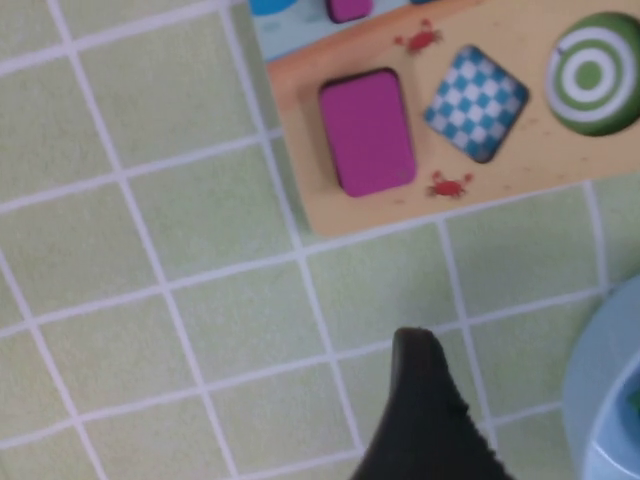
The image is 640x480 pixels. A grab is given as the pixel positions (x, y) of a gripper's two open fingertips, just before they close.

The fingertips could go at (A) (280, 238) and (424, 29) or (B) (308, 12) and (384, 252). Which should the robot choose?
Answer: B

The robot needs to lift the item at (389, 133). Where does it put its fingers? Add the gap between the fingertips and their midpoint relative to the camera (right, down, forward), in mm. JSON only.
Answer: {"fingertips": [[295, 153], [445, 111]], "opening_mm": 47, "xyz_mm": [14, -35, 185]}

